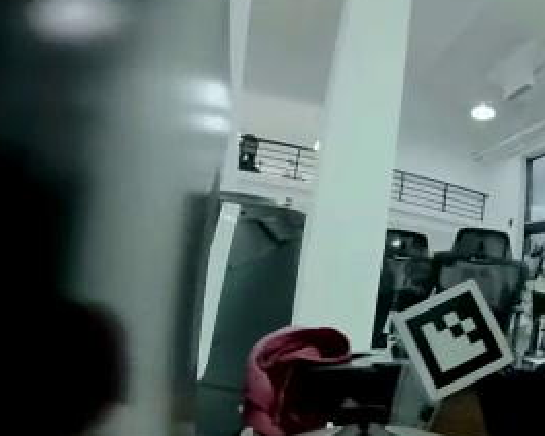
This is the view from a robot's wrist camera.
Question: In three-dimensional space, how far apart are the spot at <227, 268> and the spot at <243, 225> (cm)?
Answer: Roughly 18.8 cm

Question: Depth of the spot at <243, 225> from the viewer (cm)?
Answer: Roughly 130.8 cm

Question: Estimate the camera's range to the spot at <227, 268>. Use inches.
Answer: Roughly 50.1 in

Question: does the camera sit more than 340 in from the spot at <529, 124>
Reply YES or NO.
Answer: NO

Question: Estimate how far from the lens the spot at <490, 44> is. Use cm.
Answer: Roughly 384.4 cm

